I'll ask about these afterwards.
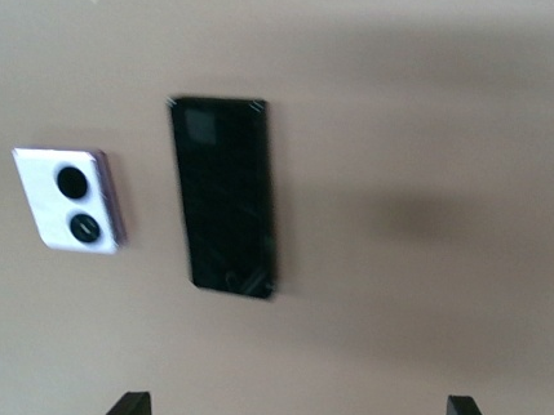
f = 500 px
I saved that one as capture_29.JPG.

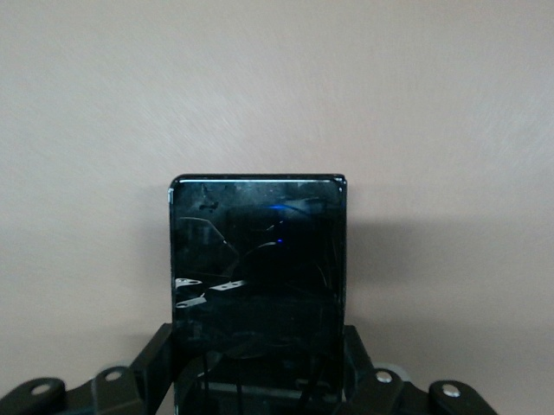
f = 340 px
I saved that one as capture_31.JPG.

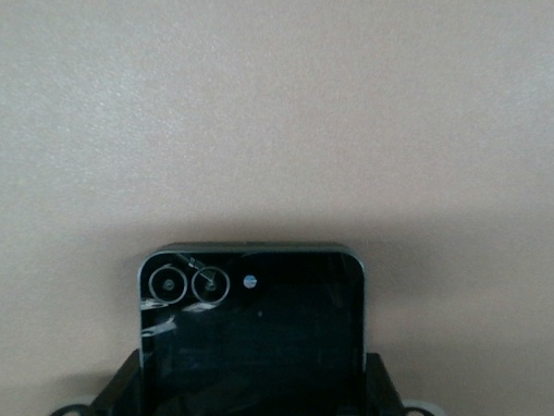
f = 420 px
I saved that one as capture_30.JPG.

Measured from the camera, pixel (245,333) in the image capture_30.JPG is 5.2 inches away.
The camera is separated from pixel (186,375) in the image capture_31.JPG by 5.3 inches.
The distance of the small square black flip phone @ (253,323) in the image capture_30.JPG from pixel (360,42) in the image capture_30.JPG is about 4.0 inches.
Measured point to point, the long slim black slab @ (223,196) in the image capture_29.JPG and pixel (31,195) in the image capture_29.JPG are 6.7 inches apart.
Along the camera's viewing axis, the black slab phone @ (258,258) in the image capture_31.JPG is 5.2 inches out.
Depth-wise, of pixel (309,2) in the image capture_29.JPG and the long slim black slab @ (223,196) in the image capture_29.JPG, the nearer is pixel (309,2) in the image capture_29.JPG.
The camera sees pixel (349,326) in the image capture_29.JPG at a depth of 15.6 inches.
